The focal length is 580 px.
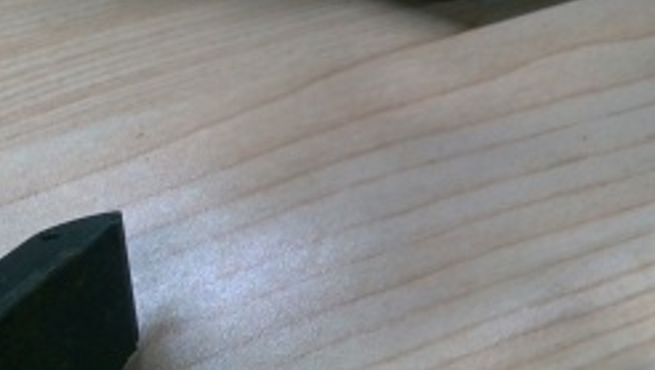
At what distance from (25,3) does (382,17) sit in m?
0.072

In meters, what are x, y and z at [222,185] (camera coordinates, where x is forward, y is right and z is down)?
(0.099, -0.018, 0.000)

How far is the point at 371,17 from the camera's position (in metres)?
0.121

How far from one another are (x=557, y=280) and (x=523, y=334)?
12mm

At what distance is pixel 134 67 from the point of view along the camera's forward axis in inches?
4.37

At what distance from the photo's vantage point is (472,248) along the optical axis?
0.312 ft

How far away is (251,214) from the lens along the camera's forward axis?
0.097 metres

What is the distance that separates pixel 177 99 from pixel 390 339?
58 mm

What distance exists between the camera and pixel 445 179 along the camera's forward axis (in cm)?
10.2

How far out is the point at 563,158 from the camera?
0.345 feet

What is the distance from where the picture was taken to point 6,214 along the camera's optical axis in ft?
0.308

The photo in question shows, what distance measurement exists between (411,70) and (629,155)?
4.4cm

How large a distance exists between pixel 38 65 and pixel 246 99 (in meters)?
0.039

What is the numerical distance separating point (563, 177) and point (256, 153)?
0.182 ft

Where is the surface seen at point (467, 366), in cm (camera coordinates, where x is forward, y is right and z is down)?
(8.5, 2.1, 2.7)

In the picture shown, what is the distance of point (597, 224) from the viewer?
98mm

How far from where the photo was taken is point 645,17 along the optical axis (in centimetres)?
12.6

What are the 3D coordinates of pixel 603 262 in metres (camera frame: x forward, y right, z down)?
(0.095, 0.046, 0.013)
